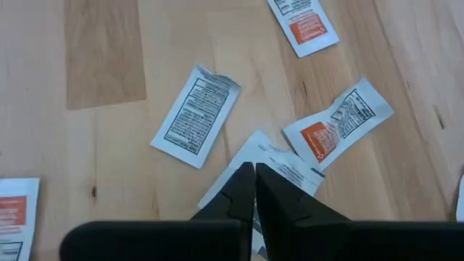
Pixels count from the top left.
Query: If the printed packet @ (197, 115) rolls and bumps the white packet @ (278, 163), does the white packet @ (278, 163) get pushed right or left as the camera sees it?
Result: right
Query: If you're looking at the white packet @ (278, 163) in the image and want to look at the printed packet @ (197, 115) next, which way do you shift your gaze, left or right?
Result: left
